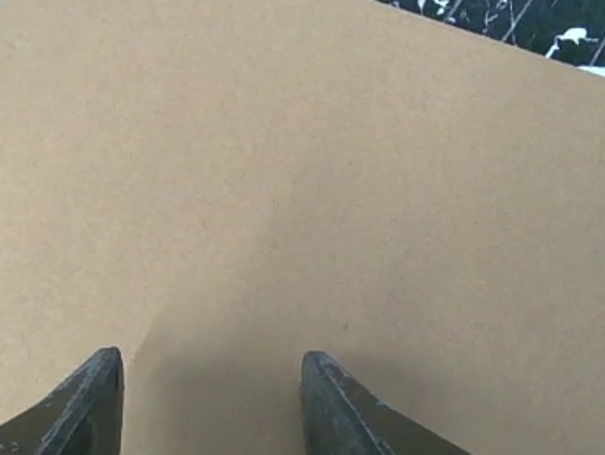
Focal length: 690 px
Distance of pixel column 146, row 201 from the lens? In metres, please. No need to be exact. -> 0.18 metres
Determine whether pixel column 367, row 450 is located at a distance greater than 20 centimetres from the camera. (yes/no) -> no
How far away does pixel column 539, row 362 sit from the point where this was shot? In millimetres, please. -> 153 millimetres
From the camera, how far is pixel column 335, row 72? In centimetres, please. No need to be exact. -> 19 centimetres
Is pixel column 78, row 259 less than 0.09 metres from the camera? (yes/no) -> no
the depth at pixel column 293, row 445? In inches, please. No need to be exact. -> 6 inches
